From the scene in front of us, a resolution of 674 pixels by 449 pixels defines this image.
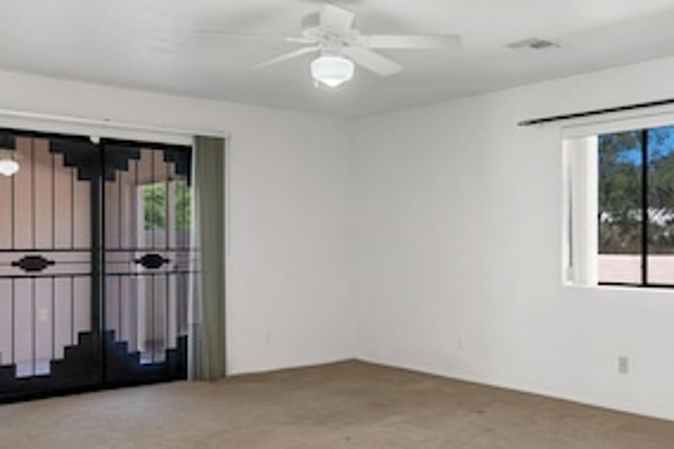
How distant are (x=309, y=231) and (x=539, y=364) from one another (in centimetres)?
289

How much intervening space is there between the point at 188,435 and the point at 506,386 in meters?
2.72

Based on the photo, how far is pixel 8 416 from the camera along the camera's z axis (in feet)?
18.9

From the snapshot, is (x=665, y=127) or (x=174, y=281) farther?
(x=174, y=281)

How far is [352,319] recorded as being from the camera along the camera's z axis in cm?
804

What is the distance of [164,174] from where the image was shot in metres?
7.10

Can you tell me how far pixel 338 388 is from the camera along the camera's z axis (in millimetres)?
6452

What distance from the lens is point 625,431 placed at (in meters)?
4.66

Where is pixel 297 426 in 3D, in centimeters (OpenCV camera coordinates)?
(-25, 142, 519)

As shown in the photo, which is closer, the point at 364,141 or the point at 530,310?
the point at 530,310

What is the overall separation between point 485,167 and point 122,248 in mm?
3309

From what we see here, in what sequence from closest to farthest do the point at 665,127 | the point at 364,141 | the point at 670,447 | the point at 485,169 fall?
the point at 670,447 < the point at 665,127 < the point at 485,169 < the point at 364,141

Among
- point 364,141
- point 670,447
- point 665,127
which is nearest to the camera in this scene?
point 670,447

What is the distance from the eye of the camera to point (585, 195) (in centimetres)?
578

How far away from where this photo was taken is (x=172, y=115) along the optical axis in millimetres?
6994

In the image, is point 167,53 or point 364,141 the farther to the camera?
point 364,141

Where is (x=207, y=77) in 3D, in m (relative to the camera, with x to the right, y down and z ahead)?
(-1.00, -1.19, 6.19)

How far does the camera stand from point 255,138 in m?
7.43

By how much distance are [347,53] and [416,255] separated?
3443 millimetres

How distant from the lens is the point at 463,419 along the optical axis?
5.17 m

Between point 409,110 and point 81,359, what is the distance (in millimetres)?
3745

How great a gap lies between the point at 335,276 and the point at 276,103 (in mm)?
1932

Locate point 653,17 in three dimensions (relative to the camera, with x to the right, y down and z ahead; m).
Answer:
(1.89, -1.23, 4.13)
